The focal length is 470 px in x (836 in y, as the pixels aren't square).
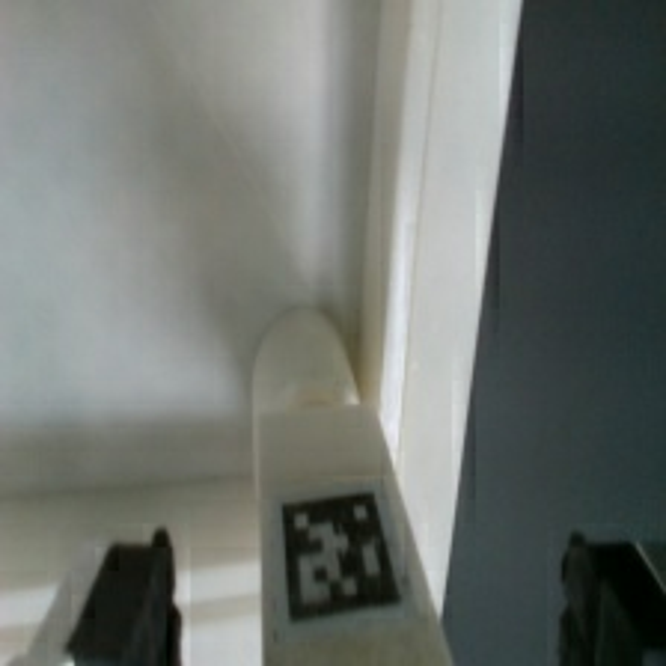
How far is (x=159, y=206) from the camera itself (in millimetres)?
132

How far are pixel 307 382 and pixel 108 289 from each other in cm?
6.0

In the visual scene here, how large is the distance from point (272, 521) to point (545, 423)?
0.13 metres

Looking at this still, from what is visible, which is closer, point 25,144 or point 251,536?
point 25,144

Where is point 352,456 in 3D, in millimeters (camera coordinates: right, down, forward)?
(3, 17, 109)

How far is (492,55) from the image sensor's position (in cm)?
11.4

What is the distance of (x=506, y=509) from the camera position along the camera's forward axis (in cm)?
19.2

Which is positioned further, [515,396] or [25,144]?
[515,396]

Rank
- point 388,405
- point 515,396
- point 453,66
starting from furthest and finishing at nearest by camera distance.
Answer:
point 515,396, point 388,405, point 453,66

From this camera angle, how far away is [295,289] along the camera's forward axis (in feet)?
0.48

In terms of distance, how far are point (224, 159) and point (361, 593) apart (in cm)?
7.9

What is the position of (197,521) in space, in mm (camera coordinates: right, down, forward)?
(-44, 34, 147)

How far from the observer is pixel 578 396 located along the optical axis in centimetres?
18.5

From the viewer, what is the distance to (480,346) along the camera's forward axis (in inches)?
6.70

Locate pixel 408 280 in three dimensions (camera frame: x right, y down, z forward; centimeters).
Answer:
(1.9, -0.7, 12.5)

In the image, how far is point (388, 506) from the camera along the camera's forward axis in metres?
0.10

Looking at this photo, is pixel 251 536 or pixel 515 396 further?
pixel 515 396

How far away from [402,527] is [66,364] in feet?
0.34

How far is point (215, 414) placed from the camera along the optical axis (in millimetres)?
151

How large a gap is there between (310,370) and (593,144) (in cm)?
10.6

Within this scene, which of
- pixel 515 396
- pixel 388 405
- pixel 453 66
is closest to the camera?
pixel 453 66

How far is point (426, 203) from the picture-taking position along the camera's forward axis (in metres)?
0.12

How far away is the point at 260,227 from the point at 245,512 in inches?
2.04
